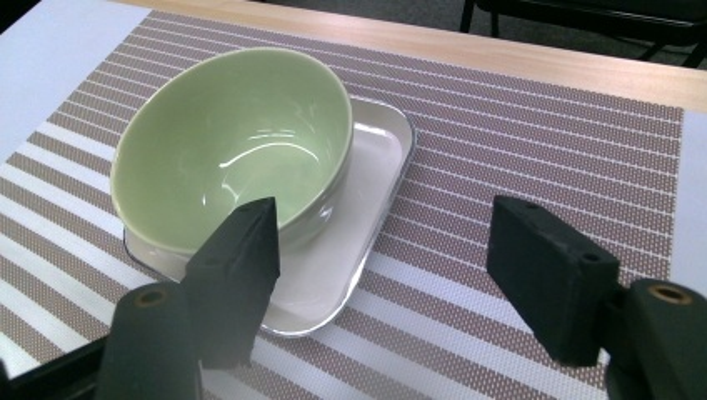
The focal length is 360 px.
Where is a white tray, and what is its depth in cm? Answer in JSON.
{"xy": [320, 265], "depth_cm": 20.5}
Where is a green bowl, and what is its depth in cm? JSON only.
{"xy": [237, 137], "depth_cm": 22.9}
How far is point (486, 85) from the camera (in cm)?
25.0
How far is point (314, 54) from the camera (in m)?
0.294
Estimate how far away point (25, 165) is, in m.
0.287
